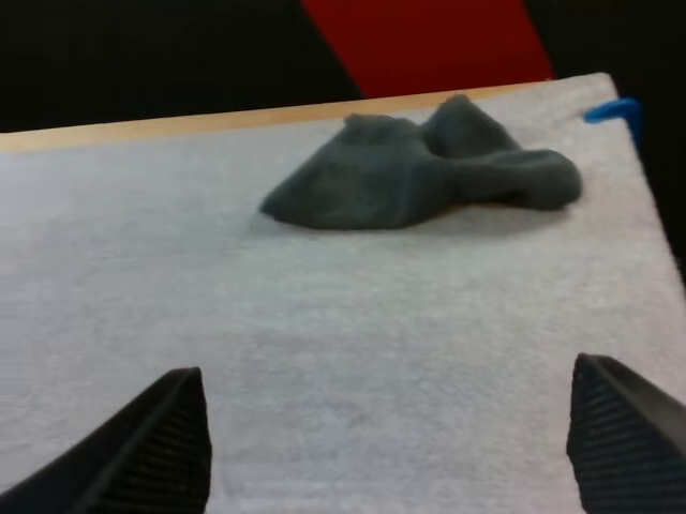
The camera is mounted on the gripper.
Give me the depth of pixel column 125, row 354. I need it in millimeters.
539 mm

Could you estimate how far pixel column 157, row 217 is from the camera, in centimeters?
65.3 cm

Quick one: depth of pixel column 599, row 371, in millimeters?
104 mm

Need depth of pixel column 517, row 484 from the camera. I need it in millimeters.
408 mm

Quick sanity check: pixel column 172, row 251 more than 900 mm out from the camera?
No

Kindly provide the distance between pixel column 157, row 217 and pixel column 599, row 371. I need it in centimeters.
60.1 cm

